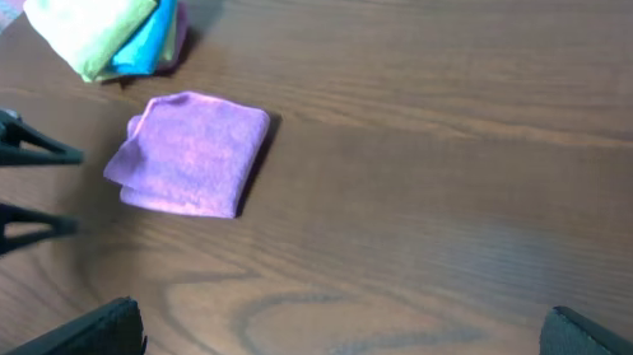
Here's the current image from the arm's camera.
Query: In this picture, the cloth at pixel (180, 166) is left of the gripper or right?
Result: Left, I think.
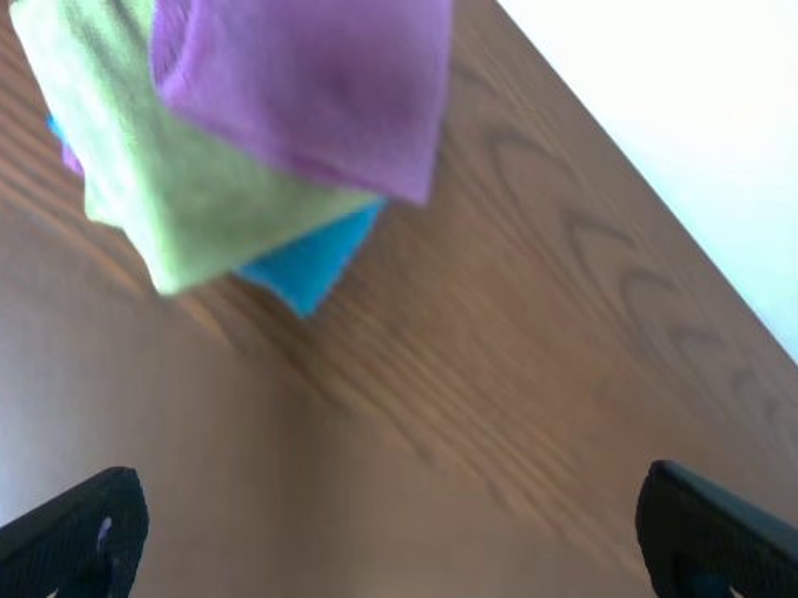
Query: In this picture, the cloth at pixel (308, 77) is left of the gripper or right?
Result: Left, I think.
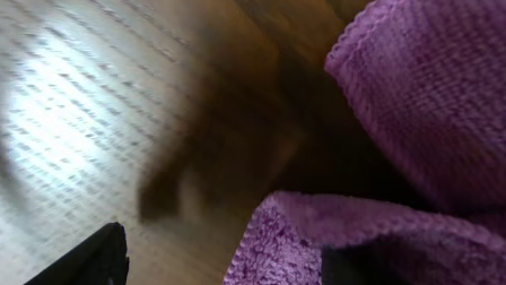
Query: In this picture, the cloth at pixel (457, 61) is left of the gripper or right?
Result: Right, I think.
